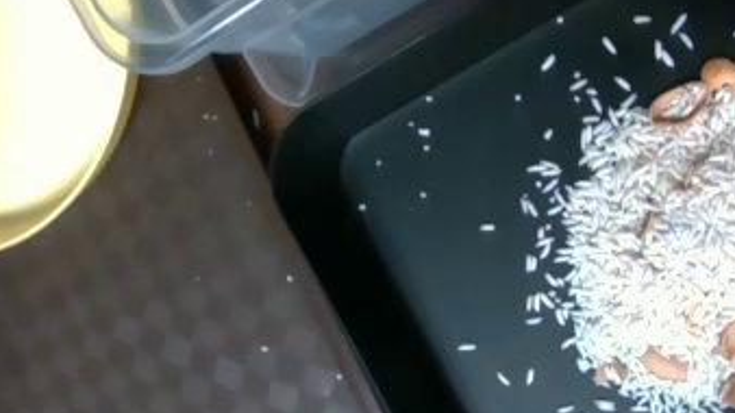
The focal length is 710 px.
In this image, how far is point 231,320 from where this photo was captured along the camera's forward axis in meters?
0.29

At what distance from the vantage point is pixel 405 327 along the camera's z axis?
0.873 feet

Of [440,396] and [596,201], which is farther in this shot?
[440,396]

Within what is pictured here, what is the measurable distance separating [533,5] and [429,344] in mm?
129

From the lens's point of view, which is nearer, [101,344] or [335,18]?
[335,18]

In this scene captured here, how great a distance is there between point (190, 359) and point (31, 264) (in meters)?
0.08

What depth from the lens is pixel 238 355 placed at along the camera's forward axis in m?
0.29

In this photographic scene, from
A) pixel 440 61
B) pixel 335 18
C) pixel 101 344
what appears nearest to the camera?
pixel 335 18

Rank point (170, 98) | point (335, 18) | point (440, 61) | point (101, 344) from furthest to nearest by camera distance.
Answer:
point (101, 344), point (170, 98), point (440, 61), point (335, 18)

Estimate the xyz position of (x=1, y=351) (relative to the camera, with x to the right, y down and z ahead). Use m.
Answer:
(-0.164, 0.066, 0.331)

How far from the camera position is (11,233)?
12.18 inches

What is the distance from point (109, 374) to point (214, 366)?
0.168 feet

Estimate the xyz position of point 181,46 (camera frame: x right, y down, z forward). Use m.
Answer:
(-0.044, -0.038, 0.177)

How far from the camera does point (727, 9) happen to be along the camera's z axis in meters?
0.22

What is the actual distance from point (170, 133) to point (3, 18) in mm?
88

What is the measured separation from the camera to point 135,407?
312 mm

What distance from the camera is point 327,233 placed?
264mm

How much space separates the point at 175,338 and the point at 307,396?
62 millimetres

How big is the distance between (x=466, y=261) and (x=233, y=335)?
102mm

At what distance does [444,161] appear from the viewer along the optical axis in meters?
0.26

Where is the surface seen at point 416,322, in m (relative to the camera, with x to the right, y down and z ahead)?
(0.019, 0.044, 0.267)

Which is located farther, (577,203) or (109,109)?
(109,109)

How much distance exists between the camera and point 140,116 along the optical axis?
11.63 inches
